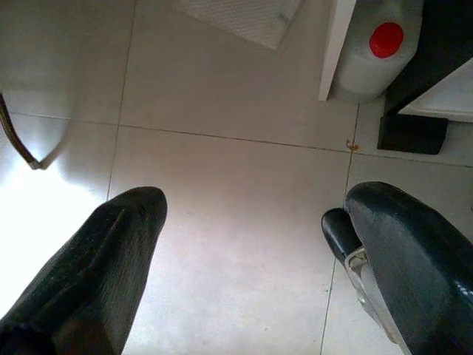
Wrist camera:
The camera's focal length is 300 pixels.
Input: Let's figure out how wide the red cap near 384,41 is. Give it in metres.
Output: About 0.041 m
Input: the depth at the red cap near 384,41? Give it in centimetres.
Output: About 40.3 cm
